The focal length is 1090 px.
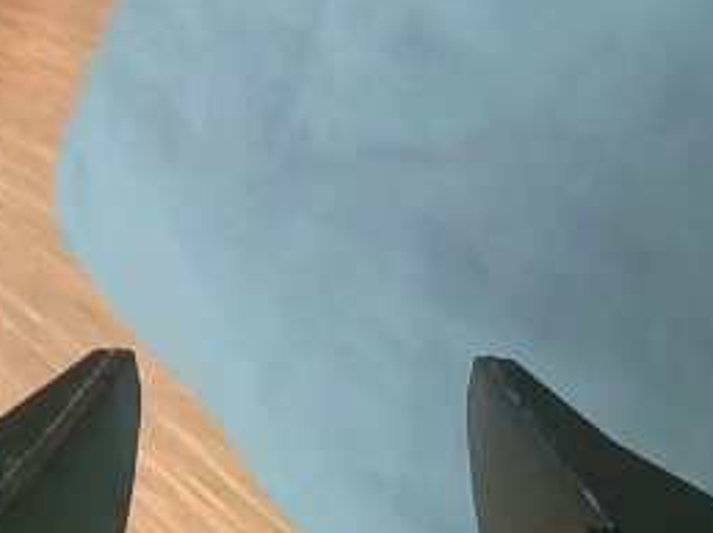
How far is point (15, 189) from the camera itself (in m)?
0.47

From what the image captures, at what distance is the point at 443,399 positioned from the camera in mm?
215

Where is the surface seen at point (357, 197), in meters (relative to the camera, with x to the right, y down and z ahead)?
(0.000, -0.016, 0.244)

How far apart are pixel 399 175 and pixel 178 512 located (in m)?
0.18

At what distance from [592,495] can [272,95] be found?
0.639 ft

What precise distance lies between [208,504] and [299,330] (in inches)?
4.97

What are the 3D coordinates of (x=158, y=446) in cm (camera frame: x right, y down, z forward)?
(-7.0, 6.3, 38.0)

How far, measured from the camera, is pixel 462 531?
0.685 ft

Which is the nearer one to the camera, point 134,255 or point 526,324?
point 526,324

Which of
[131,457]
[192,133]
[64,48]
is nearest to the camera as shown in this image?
[131,457]

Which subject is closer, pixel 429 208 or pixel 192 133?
pixel 429 208

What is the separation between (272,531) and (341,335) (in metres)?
0.11

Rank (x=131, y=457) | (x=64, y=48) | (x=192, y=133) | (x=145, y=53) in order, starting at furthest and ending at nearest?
(x=64, y=48) > (x=145, y=53) > (x=192, y=133) > (x=131, y=457)

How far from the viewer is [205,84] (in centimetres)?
29.6

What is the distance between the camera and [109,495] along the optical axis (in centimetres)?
12.9

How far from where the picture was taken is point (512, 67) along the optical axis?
0.22m

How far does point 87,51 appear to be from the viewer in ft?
1.40

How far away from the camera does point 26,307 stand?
462 millimetres

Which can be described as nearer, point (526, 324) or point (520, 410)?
point (520, 410)

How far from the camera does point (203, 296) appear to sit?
28.4cm

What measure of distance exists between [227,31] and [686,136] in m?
0.15

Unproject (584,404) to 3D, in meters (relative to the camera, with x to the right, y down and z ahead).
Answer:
(0.039, 0.024, 0.188)

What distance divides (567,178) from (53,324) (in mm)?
291
